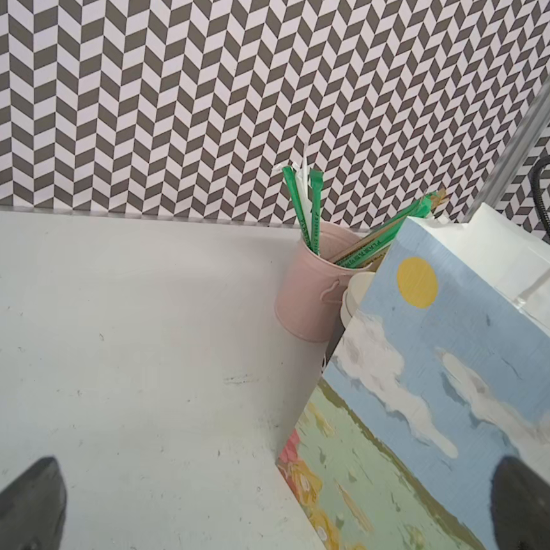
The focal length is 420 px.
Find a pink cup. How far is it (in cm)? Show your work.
Pixel: (313, 285)
Endpoints: (297, 336), (340, 227)
Span in pixels = sqrt((340 - 297)^2 + (336 - 227)^2) = 117 px
Real span ≈ 15.3 cm
Depth = focal length * real span / span in pixels = 420 * 15.3 / 117 = 54.9 cm
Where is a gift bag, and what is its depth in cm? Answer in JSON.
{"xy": [449, 386], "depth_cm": 25.8}
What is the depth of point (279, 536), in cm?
35.9
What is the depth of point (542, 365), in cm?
21.7
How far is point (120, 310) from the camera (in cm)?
49.5
